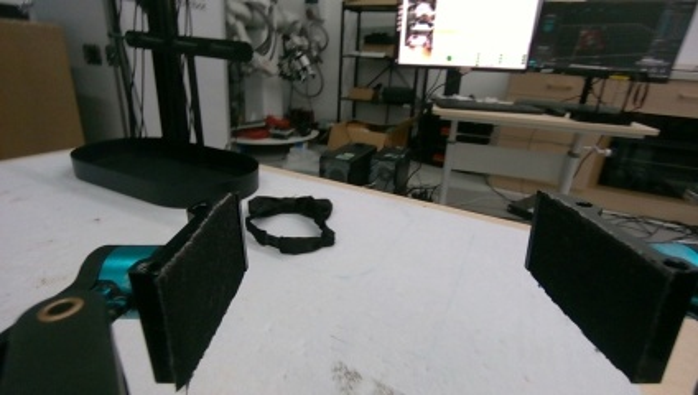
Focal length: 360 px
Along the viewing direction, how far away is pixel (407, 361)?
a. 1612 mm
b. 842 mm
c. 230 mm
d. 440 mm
c
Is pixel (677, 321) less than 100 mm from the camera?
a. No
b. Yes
b
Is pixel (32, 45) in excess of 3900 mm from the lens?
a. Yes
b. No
b
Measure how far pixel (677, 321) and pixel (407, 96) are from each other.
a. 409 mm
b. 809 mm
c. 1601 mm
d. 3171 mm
d
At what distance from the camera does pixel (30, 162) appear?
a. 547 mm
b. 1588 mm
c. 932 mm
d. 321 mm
a
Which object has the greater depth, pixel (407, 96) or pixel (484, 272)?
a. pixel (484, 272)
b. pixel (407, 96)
b
